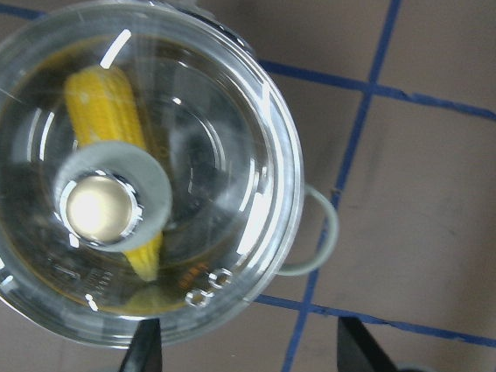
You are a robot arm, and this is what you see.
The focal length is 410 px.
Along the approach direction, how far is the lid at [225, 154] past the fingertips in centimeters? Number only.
20.4
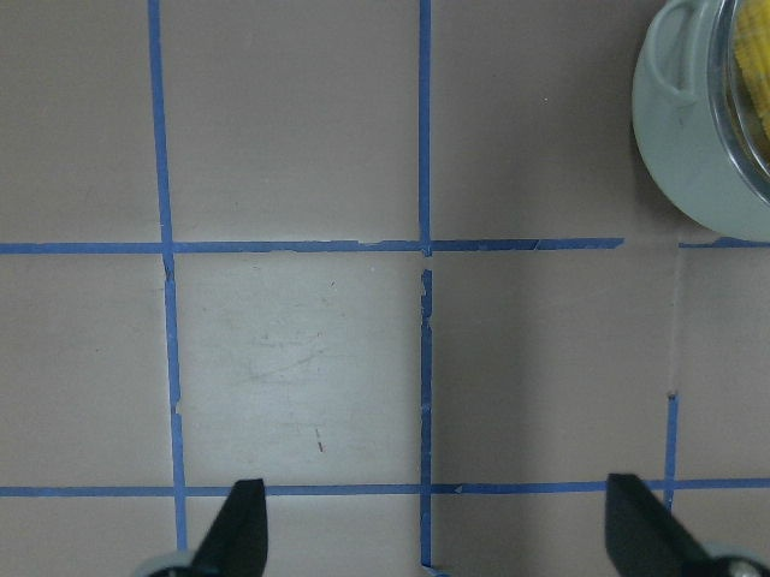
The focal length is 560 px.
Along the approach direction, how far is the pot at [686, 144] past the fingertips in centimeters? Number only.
29.2
